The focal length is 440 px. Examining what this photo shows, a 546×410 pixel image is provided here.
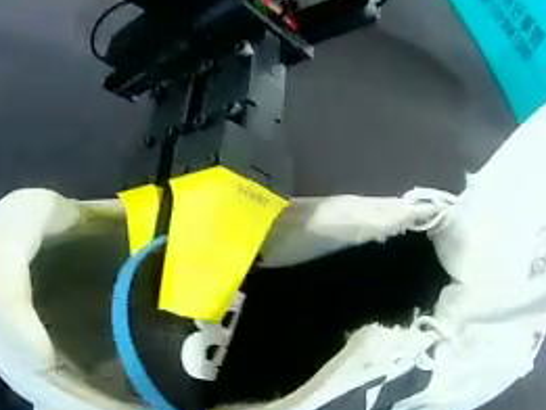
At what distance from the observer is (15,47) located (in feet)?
0.96

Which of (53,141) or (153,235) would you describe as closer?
(153,235)

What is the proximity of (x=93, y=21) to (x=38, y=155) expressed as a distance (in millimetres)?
153

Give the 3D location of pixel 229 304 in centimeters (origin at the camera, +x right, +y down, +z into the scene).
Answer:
(-1.2, 2.7, 11.7)

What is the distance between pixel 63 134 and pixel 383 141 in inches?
8.80

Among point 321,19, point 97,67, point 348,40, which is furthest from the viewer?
point 348,40

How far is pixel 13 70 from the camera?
0.913 ft

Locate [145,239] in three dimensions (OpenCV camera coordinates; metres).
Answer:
(-0.035, 0.009, 0.118)

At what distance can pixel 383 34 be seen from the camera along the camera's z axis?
16.56 inches

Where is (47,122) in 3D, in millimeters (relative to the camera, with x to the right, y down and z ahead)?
(-143, -59, 257)

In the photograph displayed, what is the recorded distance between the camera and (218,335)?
11.7 centimetres

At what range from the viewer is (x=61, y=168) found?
0.24 metres

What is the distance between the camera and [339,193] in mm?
282

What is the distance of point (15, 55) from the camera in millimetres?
288

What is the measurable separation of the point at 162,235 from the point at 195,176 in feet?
0.07

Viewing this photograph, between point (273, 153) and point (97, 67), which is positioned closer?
point (273, 153)

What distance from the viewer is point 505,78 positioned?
1.415 ft

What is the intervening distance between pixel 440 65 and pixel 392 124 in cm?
14.1

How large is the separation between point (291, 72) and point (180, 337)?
272mm

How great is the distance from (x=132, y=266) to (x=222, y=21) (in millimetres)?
77

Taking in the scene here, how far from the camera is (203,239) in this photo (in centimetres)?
10.8

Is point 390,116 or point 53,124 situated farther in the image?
point 390,116

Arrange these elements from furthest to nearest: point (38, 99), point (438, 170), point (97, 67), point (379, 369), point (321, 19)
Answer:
1. point (438, 170)
2. point (97, 67)
3. point (38, 99)
4. point (321, 19)
5. point (379, 369)
